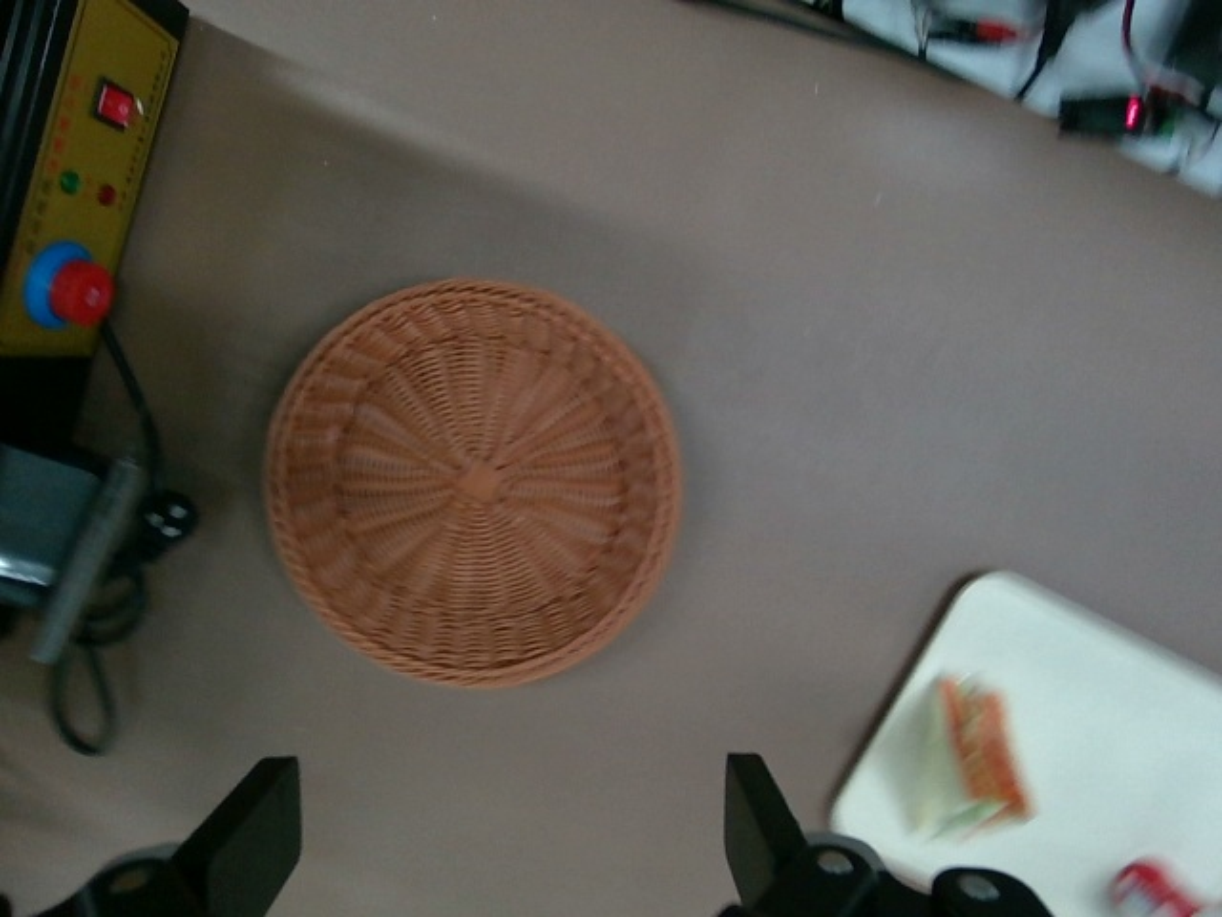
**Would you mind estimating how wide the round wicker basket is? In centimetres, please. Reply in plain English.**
My estimate is 29.2 cm.

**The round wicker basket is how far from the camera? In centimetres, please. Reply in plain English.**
Roughly 56.5 cm.

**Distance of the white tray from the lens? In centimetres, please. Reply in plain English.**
About 63.1 cm from the camera.

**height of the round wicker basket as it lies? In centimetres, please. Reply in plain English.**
It stands 5.4 cm high.

